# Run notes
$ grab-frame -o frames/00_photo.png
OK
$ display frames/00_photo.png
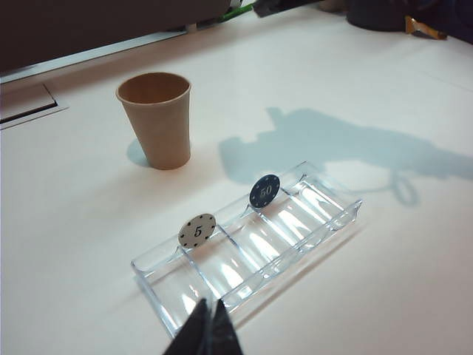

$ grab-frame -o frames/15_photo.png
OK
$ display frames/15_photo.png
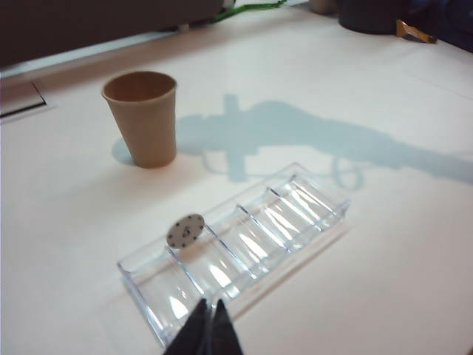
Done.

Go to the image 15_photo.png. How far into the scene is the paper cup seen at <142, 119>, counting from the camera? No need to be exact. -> 34 centimeters
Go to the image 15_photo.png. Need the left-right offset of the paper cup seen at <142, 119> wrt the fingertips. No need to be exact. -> 9 centimeters left
